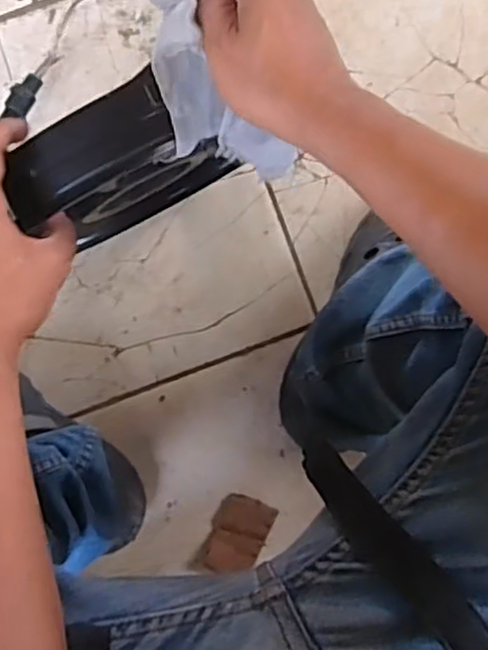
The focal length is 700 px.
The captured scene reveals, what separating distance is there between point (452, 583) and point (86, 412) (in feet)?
1.43

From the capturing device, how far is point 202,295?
0.71 meters

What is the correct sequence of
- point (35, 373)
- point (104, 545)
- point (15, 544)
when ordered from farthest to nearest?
1. point (35, 373)
2. point (104, 545)
3. point (15, 544)

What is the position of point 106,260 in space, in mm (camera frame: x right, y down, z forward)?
(-142, -66, 705)

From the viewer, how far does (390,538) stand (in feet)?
1.25

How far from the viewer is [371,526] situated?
388 mm

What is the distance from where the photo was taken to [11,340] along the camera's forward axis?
388mm

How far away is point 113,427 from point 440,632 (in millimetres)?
423

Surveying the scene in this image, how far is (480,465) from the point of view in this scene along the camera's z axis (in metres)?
0.37

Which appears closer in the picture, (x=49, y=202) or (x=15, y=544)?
(x=15, y=544)

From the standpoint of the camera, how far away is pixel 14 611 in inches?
12.92

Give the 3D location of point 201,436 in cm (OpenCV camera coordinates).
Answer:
(-4.5, 11.3, 72.2)

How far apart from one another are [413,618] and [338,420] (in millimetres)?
240

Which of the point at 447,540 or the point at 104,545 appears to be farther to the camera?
the point at 104,545

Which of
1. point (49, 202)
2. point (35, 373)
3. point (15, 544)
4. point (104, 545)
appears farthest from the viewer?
point (35, 373)

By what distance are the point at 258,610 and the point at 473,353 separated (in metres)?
0.18

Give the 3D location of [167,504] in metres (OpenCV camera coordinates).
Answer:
(-0.079, 0.182, 0.719)

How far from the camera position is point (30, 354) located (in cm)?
70.6

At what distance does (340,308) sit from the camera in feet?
1.99

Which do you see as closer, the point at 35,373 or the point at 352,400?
the point at 352,400

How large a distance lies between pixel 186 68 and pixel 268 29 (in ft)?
0.20

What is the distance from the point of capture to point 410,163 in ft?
1.09

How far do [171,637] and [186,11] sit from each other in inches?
13.47
